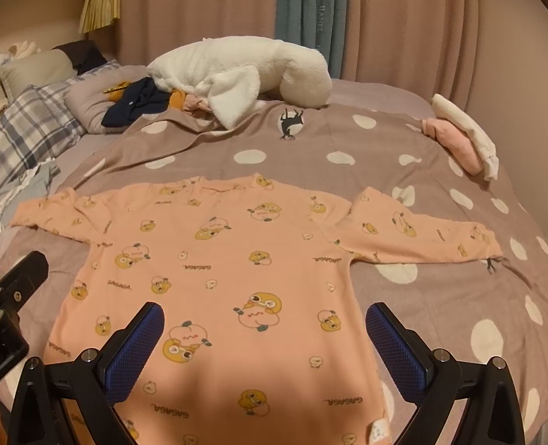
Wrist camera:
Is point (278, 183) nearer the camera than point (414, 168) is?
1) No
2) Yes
2) Yes

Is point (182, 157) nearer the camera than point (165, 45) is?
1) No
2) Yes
2) Yes

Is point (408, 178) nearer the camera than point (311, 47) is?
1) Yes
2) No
1) Yes

